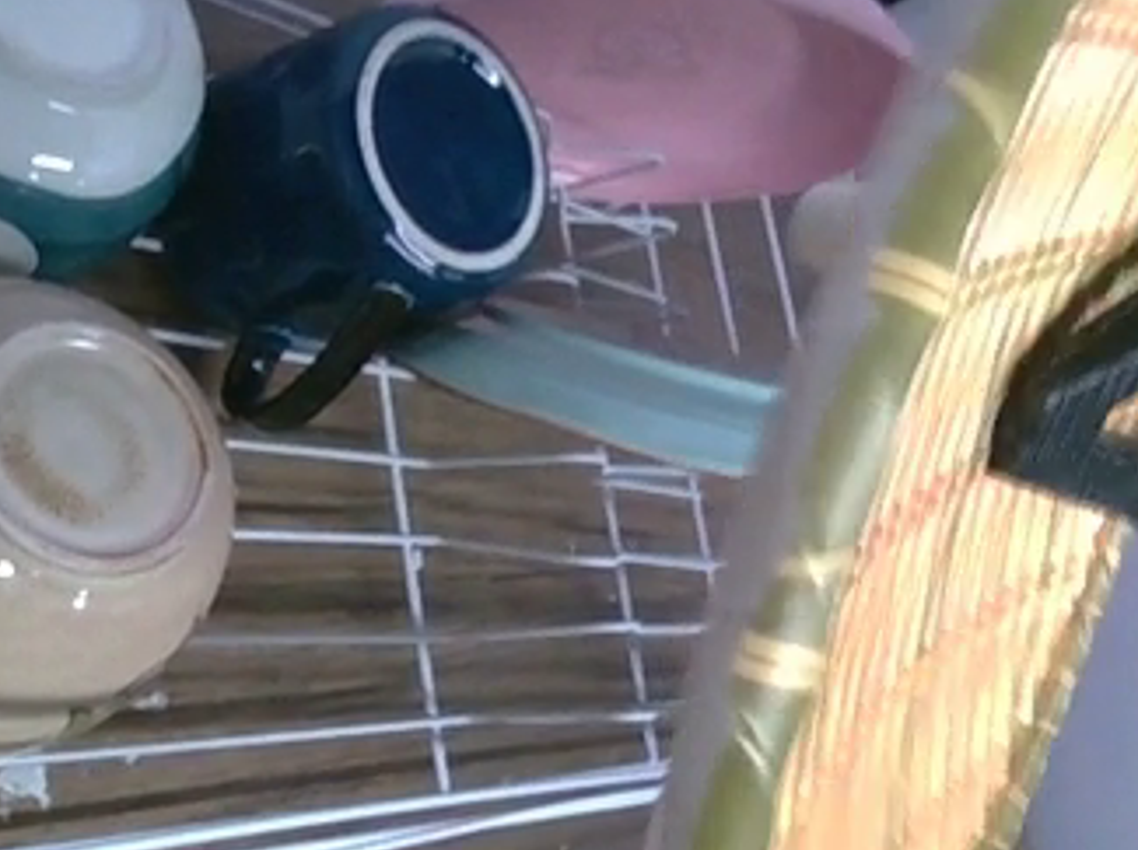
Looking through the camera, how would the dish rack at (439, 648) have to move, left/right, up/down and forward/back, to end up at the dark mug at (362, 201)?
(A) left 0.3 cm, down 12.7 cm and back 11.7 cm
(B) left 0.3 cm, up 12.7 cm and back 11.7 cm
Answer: (B) left 0.3 cm, up 12.7 cm and back 11.7 cm
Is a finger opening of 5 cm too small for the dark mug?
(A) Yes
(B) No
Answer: (A) Yes
